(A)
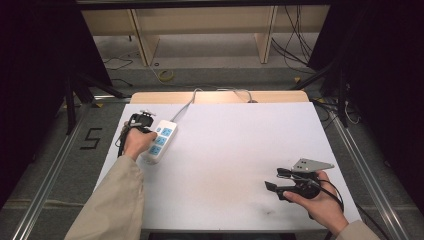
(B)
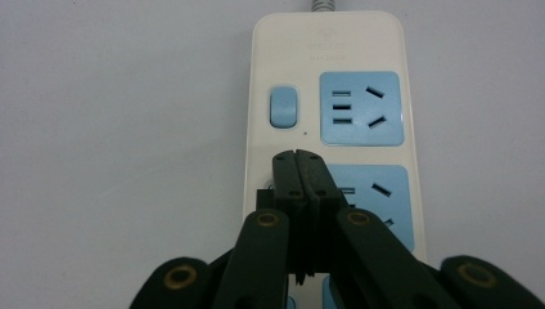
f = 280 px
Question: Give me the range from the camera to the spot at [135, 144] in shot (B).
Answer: 15.3 centimeters

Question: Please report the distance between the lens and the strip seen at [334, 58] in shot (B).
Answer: 12.5 centimeters

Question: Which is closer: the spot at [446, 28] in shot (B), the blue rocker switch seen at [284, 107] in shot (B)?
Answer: the blue rocker switch seen at [284, 107] in shot (B)

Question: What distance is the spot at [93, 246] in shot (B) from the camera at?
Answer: 14.0 centimeters

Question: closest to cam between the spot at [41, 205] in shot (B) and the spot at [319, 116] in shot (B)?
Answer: the spot at [319, 116] in shot (B)

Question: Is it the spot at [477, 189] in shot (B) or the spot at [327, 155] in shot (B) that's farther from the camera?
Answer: the spot at [477, 189] in shot (B)

